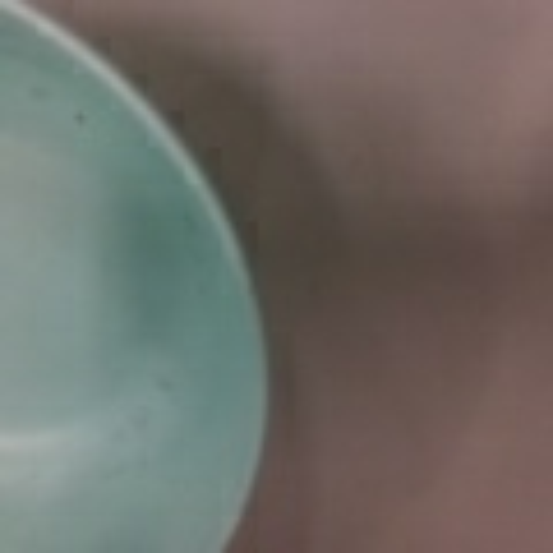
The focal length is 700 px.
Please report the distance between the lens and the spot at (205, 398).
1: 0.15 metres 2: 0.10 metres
1
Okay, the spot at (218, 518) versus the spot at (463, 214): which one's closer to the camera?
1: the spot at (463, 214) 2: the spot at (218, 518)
2
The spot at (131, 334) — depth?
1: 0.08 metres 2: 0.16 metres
2
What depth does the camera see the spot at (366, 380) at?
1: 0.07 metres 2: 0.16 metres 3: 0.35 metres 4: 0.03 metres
2
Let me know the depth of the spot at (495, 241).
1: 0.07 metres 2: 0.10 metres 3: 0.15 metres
3
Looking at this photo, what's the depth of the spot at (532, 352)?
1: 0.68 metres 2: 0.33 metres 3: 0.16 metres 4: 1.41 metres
3
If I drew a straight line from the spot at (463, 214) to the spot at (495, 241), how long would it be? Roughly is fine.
0.01 metres.
